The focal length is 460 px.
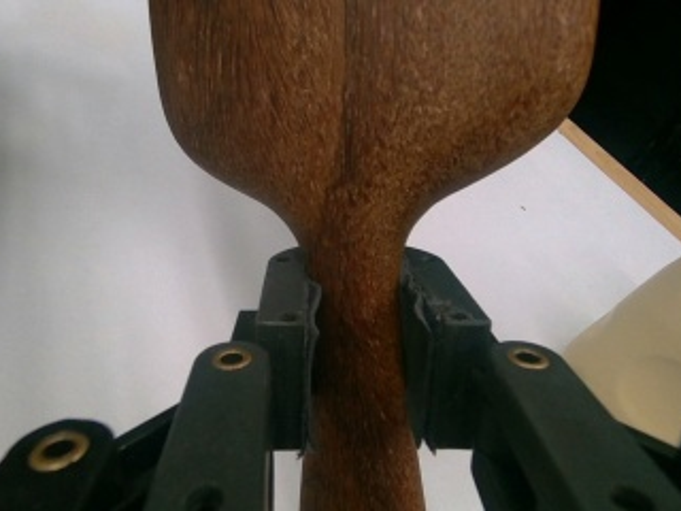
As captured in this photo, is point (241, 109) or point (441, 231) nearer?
point (241, 109)

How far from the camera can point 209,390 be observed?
5.9cm

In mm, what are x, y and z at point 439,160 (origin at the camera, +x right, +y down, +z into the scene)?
(17, -17, 83)

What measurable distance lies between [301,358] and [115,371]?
0.122m

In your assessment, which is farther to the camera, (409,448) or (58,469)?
(409,448)

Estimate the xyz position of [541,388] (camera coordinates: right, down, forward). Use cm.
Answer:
(2.6, 1.7, 6.2)

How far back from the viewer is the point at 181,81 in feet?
0.251

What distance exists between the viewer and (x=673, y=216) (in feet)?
1.537

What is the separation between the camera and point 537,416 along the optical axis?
56mm

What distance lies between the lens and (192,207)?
0.759 feet

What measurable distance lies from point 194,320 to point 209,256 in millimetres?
37

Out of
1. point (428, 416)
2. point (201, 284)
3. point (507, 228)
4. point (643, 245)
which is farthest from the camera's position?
point (643, 245)

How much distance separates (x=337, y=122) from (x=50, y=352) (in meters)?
0.142

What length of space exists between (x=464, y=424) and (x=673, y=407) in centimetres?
15.8

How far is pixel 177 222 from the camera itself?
0.221 m

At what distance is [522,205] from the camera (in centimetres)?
34.5

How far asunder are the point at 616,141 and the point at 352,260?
1634mm

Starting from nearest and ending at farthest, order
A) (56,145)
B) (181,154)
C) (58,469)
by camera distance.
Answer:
(58,469), (56,145), (181,154)

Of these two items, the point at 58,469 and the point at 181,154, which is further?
the point at 181,154

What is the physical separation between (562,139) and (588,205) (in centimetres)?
10.8

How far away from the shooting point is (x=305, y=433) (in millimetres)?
73

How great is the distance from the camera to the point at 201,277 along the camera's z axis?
0.669 ft

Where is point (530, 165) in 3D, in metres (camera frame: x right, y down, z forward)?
(0.158, -0.076, 0.396)
